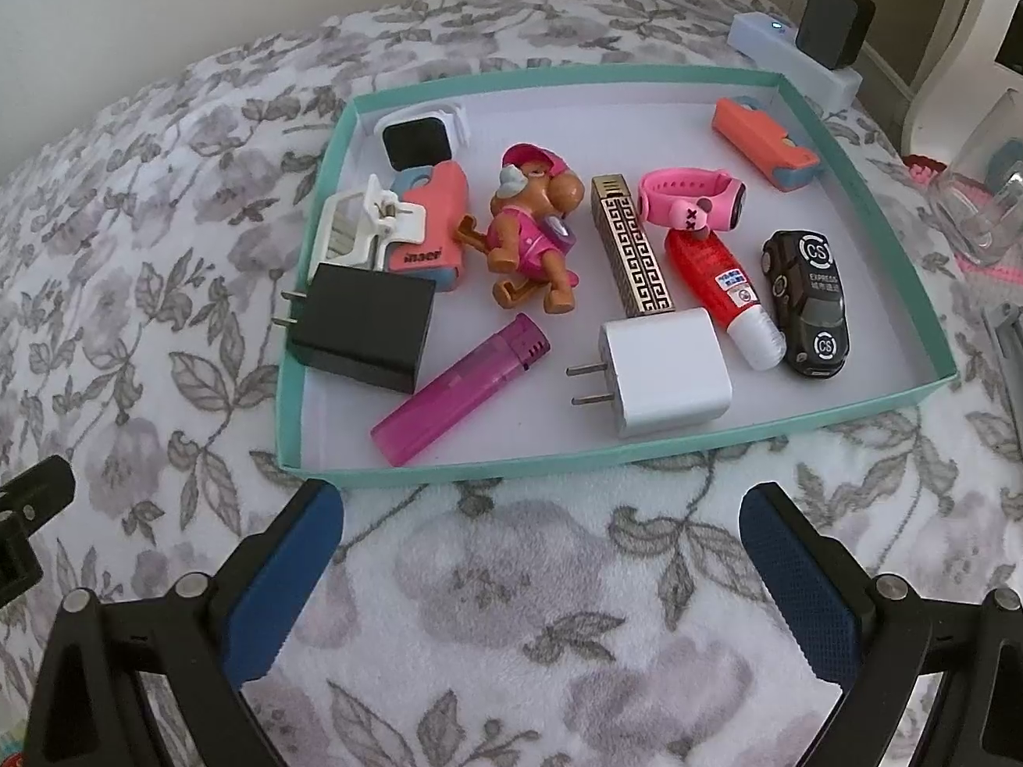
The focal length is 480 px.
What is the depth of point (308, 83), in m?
0.328
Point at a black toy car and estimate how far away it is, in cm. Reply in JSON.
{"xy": [810, 305], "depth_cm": 17.9}
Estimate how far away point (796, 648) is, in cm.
13.9
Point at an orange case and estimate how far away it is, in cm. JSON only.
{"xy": [763, 144], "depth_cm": 23.6}
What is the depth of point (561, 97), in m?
0.275
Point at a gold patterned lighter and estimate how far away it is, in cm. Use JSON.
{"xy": [629, 245], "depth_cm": 20.0}
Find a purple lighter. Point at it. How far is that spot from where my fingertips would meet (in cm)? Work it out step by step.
Where the fingertips would meet: pixel (541, 475), depth ≈ 12.9 cm
Purple lighter: pixel (463, 390), depth ≈ 18.5 cm
Ahead = object depth - fingertip depth = 18.5 - 12.9 = 5.6 cm
Right of the fingertips ≈ -3.0 cm
Down from the fingertips ≈ -1.8 cm
Distance = √(ahead² + right² + down²) = √(5.6² + (-3.0)² + (-1.8)²) = 6.6 cm
